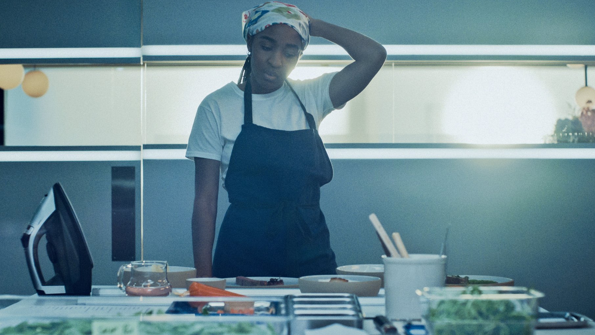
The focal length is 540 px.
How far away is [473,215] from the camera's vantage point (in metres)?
2.36

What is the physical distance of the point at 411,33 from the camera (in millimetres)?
2368

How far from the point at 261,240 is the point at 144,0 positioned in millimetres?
1321

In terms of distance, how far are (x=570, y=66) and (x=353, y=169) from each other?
3.52 feet

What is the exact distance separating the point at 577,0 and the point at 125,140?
2.09 meters

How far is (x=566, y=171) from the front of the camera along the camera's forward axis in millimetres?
2360

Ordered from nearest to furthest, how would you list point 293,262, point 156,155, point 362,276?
point 362,276 < point 293,262 < point 156,155

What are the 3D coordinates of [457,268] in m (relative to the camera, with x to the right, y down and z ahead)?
(0.68, 0.43, 2.32)

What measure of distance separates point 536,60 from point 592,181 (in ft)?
1.88

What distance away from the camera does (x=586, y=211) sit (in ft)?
7.78

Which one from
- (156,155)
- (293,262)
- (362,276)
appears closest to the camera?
(362,276)

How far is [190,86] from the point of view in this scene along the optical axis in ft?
7.93

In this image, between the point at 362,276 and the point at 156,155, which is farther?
the point at 156,155

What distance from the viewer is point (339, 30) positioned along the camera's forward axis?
5.49ft

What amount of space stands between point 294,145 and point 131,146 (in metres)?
0.97

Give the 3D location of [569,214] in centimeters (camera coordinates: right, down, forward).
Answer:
(118, 20, 237)

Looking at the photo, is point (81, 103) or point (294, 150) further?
point (81, 103)

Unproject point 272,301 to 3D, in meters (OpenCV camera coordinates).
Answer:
(-0.03, 0.18, 0.72)

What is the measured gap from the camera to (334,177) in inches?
92.3

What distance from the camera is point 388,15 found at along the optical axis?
7.76 ft

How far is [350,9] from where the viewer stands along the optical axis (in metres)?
2.36

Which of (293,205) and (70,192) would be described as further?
(70,192)

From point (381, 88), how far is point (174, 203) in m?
1.03
